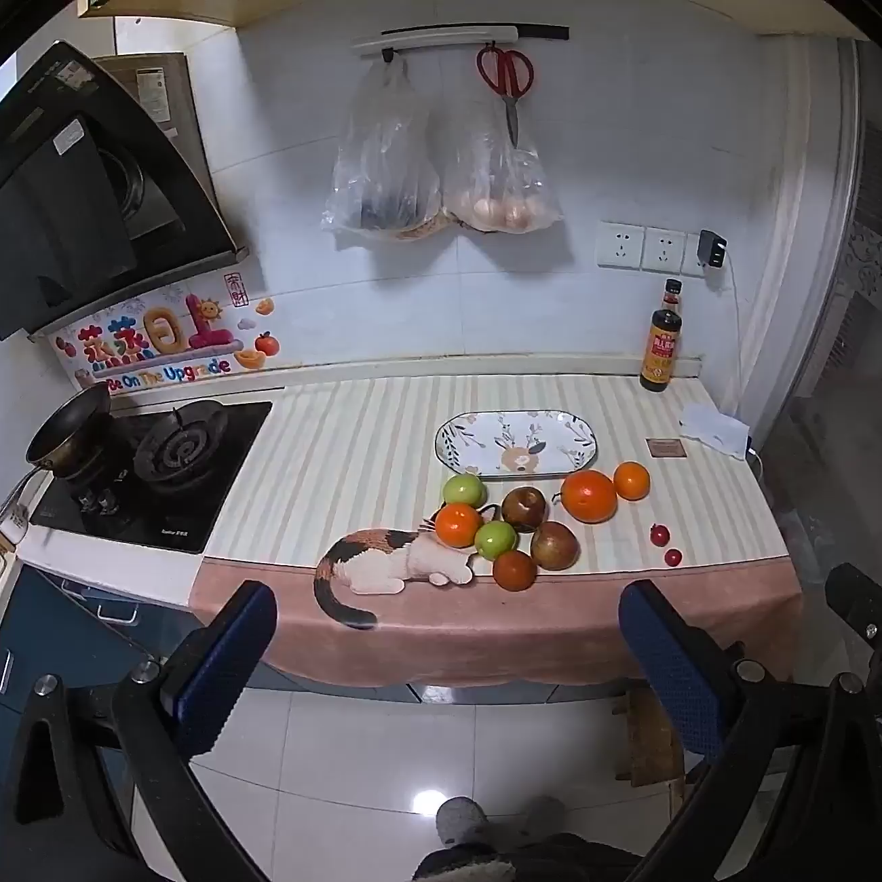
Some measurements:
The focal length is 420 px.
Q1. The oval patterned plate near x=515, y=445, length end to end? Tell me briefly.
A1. Roughly 280 millimeters at its longest.

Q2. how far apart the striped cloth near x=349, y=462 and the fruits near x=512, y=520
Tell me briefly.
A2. The distance is about 316 millimeters.

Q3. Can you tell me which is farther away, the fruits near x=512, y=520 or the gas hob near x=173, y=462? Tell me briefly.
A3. The gas hob.

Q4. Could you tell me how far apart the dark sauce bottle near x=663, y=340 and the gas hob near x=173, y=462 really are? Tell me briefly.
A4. Roughly 1027 millimeters.

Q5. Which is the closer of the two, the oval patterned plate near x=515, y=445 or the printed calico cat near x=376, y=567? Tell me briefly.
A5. The printed calico cat is nearer the lens.

